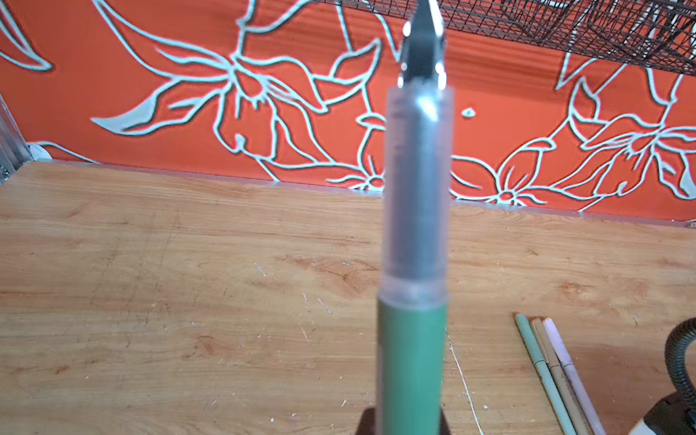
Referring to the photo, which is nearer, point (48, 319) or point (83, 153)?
point (48, 319)

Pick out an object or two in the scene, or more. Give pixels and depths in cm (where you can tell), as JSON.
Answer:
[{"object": "table", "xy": [101, 357], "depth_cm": 35.4}, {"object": "dark green pen", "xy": [415, 248]}]

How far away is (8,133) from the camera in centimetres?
53.3

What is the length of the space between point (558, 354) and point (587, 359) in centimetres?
4.5

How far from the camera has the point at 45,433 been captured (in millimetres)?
310

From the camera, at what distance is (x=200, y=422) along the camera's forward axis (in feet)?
1.047

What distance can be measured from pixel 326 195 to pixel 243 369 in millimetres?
264

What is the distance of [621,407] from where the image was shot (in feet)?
1.129

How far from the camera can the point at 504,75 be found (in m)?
0.469

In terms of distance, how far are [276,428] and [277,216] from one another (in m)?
0.258

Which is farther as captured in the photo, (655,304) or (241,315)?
(655,304)

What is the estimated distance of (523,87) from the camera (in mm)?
479

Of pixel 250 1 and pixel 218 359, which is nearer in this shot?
pixel 218 359

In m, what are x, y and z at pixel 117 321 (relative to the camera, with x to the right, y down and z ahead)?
(-0.223, 0.096, 0.380)

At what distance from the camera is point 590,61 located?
17.74 inches

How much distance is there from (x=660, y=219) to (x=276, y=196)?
718 millimetres

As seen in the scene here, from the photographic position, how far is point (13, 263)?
16.51 inches

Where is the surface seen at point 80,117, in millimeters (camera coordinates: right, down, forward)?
(-352, -124, 528)
